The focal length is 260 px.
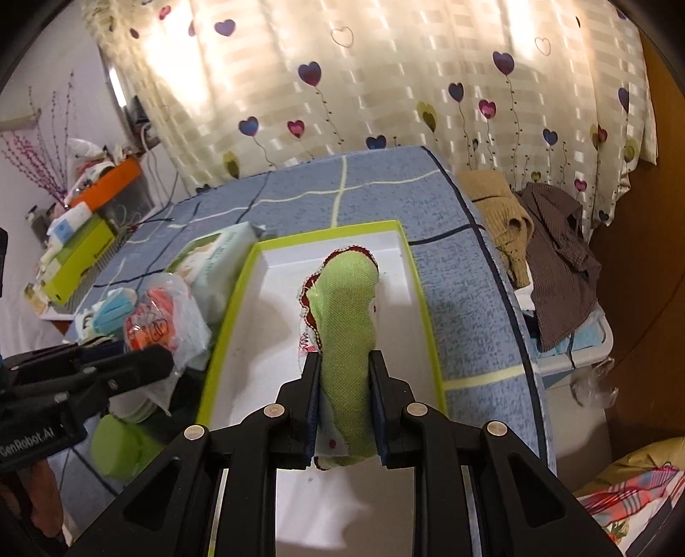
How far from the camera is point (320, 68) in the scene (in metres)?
0.421

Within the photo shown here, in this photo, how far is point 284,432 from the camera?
0.073 m

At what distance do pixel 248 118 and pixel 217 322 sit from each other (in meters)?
0.497

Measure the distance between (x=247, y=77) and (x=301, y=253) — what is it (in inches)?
19.21

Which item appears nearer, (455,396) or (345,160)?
(455,396)

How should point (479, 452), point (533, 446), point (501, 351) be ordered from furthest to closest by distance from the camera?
point (501, 351) → point (533, 446) → point (479, 452)

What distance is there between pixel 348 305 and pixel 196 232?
0.417 meters

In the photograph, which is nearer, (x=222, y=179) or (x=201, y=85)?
(x=201, y=85)

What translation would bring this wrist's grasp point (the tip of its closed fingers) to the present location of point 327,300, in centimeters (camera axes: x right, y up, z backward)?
(-0.8, 3.2, -0.4)

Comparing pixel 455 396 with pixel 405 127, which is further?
pixel 405 127

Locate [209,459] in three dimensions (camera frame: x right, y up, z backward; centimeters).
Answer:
(-3.8, -4.9, -5.8)

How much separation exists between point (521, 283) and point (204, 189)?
2.438 ft

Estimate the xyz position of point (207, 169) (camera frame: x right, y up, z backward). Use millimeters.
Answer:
(-351, 318, -570)

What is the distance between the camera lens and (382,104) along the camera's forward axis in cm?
46.7

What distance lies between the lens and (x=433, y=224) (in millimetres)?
274

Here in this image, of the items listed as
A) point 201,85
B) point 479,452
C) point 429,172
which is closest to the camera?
point 479,452

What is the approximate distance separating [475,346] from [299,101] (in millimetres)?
605

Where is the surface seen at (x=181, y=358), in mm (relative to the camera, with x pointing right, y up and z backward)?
(-81, -34, -112)

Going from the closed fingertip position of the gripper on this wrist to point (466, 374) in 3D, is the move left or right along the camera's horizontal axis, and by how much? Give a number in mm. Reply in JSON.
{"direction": "right", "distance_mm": 85}

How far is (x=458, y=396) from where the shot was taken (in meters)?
0.153

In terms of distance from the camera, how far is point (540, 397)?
12.7cm

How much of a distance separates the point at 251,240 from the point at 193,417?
0.601 feet

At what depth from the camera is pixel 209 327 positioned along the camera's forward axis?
186 mm

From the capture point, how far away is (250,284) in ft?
0.810

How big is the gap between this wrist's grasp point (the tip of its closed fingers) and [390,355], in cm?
6.7

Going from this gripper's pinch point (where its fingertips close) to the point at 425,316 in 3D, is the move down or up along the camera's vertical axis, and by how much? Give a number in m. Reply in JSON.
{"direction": "up", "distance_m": 0.020}

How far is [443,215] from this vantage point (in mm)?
277
